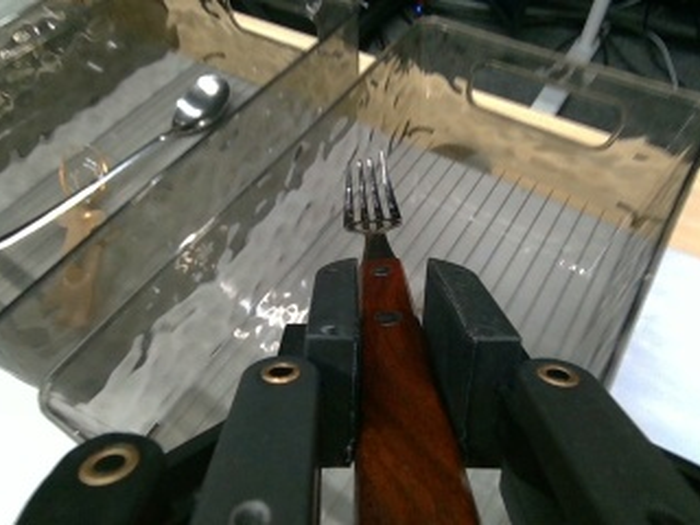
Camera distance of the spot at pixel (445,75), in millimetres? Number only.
282
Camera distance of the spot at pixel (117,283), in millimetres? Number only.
212
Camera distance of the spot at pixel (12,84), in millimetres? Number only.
303
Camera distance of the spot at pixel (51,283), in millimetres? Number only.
182
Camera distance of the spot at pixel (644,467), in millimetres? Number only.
52
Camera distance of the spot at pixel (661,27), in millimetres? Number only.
1526
